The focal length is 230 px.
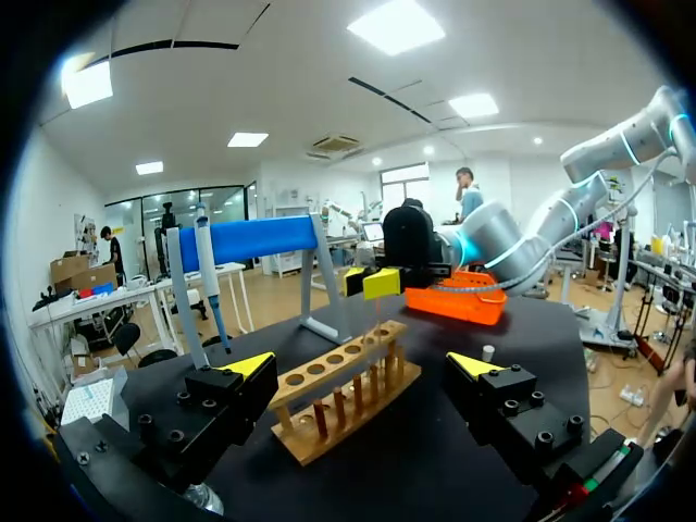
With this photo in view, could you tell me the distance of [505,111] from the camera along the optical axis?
2.226 metres

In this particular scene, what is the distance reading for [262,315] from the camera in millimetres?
2615

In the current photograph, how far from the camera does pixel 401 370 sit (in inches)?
12.69

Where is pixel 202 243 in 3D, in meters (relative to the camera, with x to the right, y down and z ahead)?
(-0.227, -0.043, 0.278)

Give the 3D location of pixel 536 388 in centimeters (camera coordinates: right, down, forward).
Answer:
(28.2, 18.5, 25.2)

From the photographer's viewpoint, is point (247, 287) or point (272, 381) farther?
point (247, 287)

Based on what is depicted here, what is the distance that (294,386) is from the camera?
22.0 centimetres

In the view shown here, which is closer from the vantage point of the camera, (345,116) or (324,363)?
(324,363)

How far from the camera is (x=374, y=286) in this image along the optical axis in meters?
0.221

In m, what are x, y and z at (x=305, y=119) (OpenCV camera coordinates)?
(-0.797, -2.245, 2.771)

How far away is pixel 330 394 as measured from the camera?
0.321 meters

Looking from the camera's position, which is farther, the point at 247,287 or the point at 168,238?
the point at 247,287

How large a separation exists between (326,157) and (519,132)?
3951 mm

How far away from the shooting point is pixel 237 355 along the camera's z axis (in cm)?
42.0

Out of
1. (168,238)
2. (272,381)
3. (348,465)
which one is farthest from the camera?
(168,238)

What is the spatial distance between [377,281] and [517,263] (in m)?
0.307

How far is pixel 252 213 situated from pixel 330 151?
99.14 inches

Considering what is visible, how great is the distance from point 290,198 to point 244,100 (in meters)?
2.892

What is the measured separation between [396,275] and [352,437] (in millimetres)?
208

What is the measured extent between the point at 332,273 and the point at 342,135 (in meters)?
3.988

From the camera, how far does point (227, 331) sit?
2184 mm

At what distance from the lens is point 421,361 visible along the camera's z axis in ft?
1.284

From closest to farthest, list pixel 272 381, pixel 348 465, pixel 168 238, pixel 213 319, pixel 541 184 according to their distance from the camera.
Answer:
pixel 272 381 → pixel 348 465 → pixel 168 238 → pixel 213 319 → pixel 541 184
